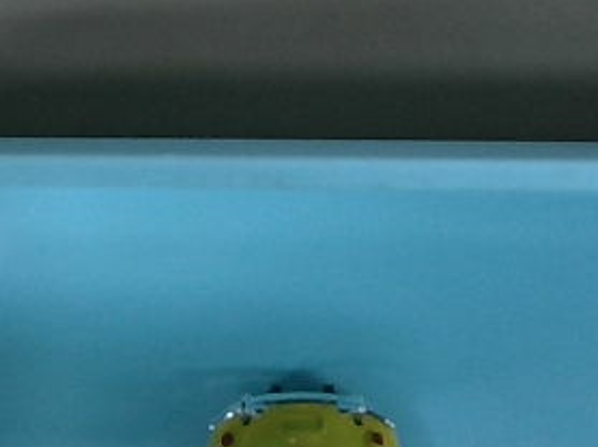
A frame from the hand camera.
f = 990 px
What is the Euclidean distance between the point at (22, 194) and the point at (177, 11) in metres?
0.062 meters
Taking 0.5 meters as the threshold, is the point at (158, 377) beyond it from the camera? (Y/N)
N
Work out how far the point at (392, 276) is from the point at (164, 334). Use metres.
0.061 meters
